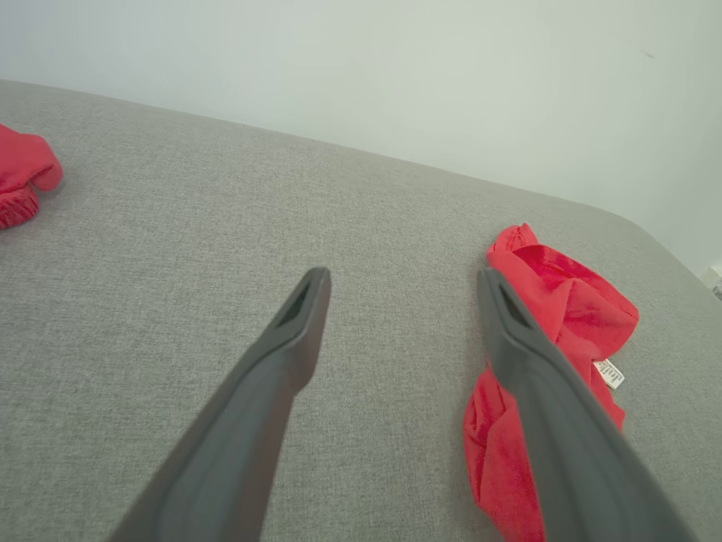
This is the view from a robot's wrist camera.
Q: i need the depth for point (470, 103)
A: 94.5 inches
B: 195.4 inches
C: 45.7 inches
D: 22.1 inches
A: D
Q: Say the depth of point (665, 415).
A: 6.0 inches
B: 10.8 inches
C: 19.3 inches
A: B
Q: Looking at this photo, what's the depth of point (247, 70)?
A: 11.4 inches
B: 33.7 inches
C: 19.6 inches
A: C
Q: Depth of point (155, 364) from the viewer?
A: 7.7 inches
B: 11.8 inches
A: A
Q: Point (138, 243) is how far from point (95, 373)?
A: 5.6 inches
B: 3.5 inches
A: B
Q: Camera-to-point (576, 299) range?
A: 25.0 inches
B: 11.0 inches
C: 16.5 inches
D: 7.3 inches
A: B
